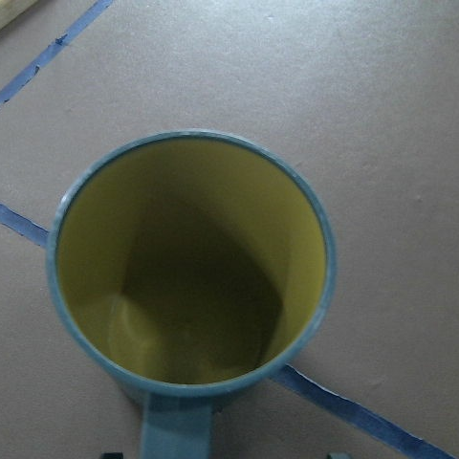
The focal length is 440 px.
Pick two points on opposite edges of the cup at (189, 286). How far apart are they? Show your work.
Real size ≈ 8.0 cm
Edges: (83, 348), (323, 210)
Size in the image = sqrt((323 - 83)^2 + (348 - 210)^2) = 277 px
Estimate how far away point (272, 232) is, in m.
0.169
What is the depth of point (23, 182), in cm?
24.9
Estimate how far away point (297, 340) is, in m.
0.117
